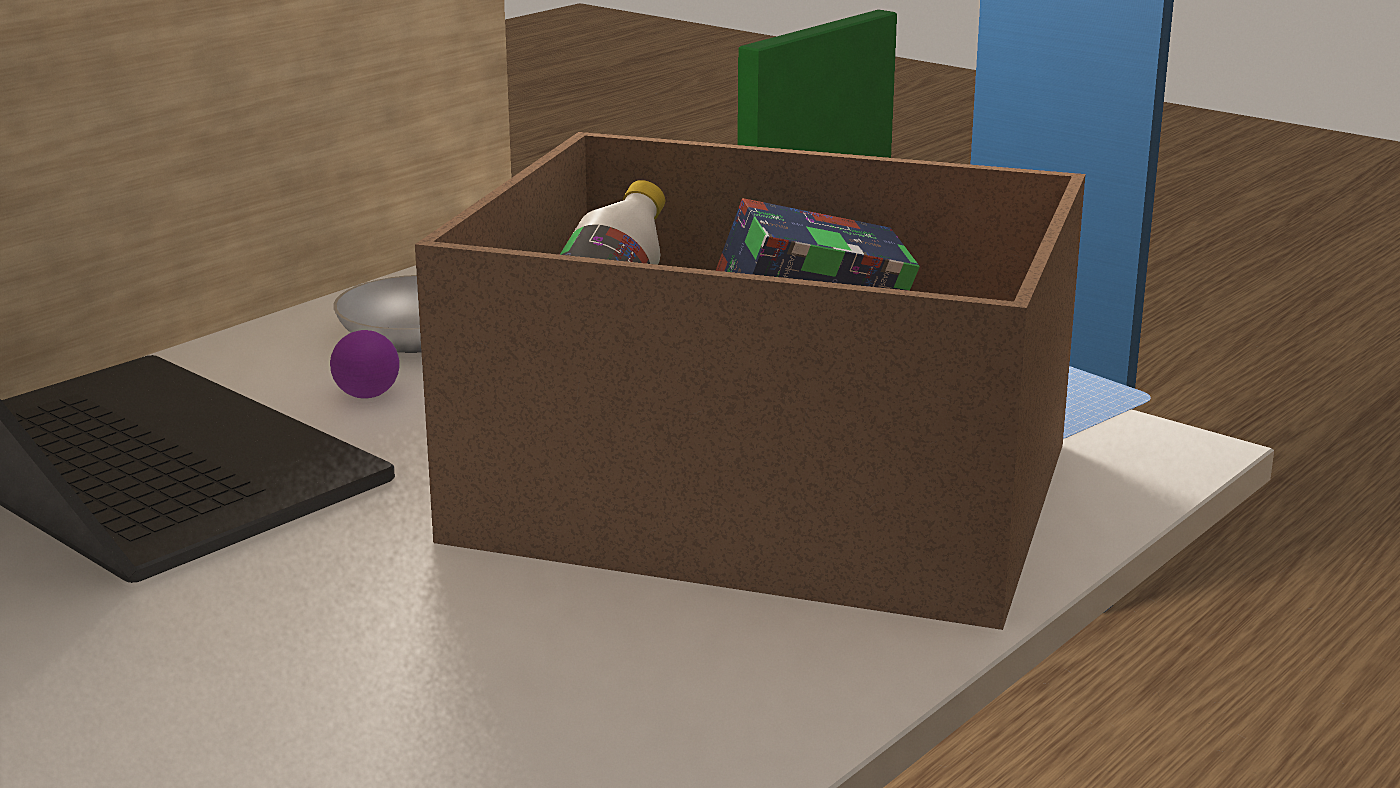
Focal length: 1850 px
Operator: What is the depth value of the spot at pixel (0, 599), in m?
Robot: Around 1.22 meters
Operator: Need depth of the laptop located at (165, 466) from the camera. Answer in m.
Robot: Around 1.38 meters
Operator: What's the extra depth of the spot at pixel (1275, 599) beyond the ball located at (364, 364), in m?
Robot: Around 1.54 meters
